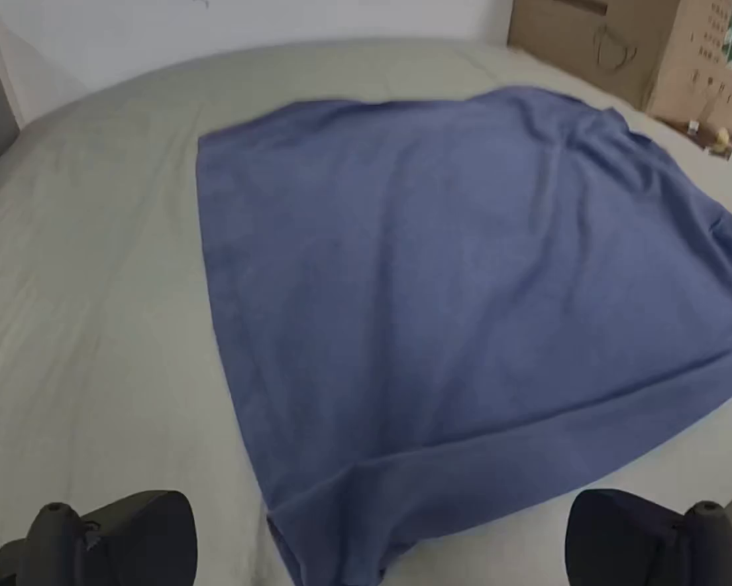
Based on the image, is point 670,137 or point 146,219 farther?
point 670,137

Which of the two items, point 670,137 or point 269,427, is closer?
point 269,427

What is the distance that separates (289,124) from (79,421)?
374 mm

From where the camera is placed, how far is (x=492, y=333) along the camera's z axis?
0.221 meters

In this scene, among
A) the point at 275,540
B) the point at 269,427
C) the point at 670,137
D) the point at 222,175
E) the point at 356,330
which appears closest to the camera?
the point at 275,540

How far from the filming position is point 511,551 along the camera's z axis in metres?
0.142

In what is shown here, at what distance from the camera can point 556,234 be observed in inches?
11.35

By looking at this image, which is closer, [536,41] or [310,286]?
[310,286]

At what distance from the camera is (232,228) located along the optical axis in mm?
286

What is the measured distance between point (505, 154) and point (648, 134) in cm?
43.2

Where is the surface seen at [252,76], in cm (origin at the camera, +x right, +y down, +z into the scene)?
(-21.6, -41.3, 62.7)

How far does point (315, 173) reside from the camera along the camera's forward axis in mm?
342

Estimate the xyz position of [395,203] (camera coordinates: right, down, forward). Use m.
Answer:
(0.024, -0.075, 0.307)

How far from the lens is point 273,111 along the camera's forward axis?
1.501ft

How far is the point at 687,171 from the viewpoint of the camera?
45.0 cm

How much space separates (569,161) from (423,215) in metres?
0.235

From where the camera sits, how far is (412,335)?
21.9cm

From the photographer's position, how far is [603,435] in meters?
0.175

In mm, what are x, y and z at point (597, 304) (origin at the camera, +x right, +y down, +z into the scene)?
(165, 6, 237)

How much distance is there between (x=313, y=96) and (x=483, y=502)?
1.788 feet

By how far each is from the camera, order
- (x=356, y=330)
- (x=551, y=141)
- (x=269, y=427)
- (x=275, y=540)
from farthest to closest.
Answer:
(x=551, y=141), (x=356, y=330), (x=269, y=427), (x=275, y=540)

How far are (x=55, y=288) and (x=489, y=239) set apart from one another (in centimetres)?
36.0

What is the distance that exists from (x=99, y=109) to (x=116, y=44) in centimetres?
29.8
